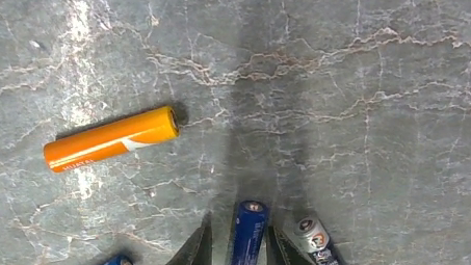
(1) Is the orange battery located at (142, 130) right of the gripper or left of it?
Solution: left
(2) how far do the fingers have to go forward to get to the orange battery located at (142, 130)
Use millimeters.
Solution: 11 mm
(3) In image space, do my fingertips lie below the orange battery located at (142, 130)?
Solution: yes
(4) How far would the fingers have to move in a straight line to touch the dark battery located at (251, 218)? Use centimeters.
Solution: 1.0 cm
